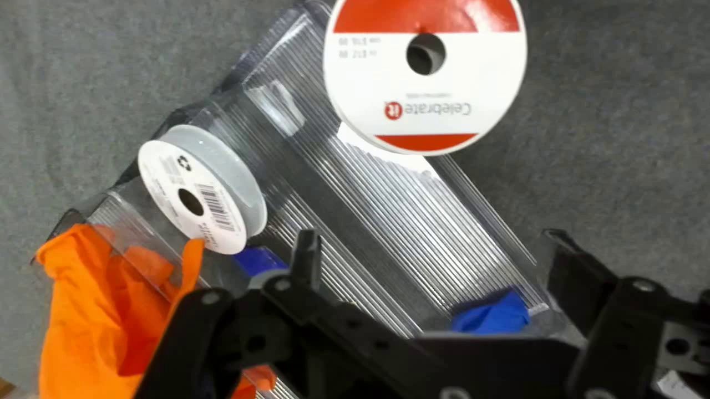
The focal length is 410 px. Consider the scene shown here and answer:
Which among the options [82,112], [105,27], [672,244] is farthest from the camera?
[82,112]

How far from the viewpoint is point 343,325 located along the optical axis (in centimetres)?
9.0

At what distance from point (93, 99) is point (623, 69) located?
36.4 centimetres

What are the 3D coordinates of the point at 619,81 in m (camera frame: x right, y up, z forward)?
(0.142, 0.064, 0.218)

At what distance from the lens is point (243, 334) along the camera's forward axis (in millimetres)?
111

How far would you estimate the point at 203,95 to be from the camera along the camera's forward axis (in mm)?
290

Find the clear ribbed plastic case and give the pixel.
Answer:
(413, 221)

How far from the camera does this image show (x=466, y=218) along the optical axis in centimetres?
27.0

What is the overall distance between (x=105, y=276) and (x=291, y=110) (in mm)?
147

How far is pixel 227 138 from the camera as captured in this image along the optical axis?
263 millimetres

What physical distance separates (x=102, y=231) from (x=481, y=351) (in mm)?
225

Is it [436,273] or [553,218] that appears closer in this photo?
[553,218]

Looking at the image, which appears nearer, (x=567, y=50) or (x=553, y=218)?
(x=567, y=50)

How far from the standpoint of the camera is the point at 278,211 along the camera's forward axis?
0.291 metres

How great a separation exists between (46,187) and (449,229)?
36.3cm

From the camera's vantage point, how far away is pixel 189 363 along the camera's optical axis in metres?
0.084

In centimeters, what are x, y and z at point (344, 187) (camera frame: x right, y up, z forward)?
(-0.7, 1.0, 28.4)

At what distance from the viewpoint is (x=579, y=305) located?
0.132 m
